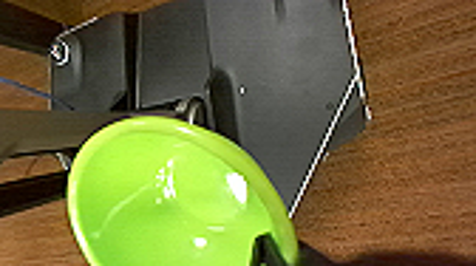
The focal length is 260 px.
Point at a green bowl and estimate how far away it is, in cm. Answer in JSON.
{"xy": [171, 191], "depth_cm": 16.9}
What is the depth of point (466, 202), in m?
0.57
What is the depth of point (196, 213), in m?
0.17
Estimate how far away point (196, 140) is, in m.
0.12
